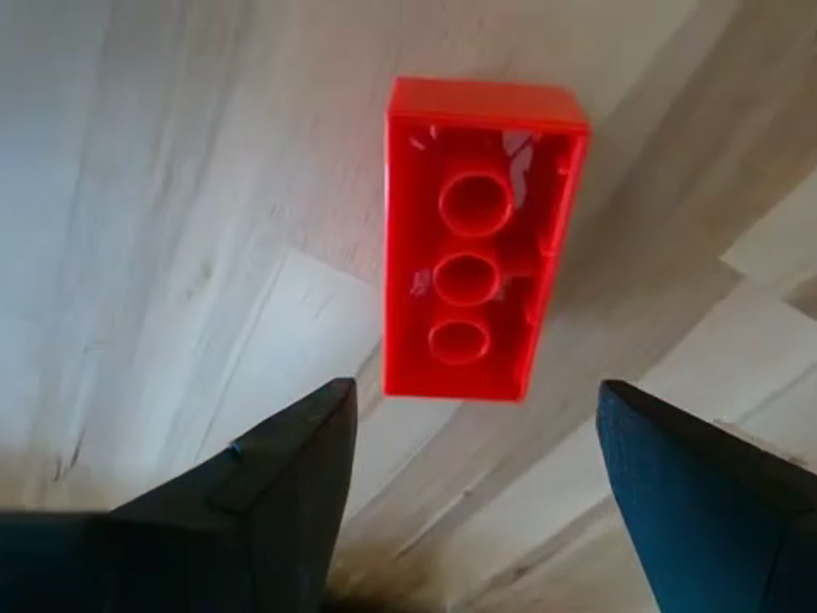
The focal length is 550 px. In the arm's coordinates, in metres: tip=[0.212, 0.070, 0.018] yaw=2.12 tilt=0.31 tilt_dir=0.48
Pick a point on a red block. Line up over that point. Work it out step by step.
Red block: pixel (485, 142)
Spot straight below the gripper: (485, 361)
Gap right in the image: about -0.003 m
Gap up in the image: about 0.047 m
Image right, in the arm's axes = (cos(yaw), sin(yaw)) = (cos(2.12), sin(2.12)) = (-0.522, 0.853)
Image up, in the arm's axes = (-sin(yaw), cos(yaw)) = (-0.853, -0.522)
Move = gap right * image right + gap up * image up = -0.003 * (-0.522, 0.853) + 0.047 * (-0.853, -0.522) = (-0.039, -0.027) m
New position = tip + move = (0.212, 0.070) + (-0.039, -0.027) = (0.173, 0.043) m
Length of the move = sqrt((-0.039)^2 + (-0.027)^2) = 0.047 m
Lined up before moving (within 0.02 m)? 0.047 >= 0.02, so no
